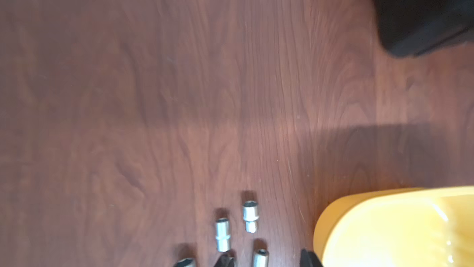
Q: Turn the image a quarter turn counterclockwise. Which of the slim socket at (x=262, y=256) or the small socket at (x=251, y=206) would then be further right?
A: The slim socket
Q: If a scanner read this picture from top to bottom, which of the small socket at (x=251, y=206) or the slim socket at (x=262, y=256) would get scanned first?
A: The small socket
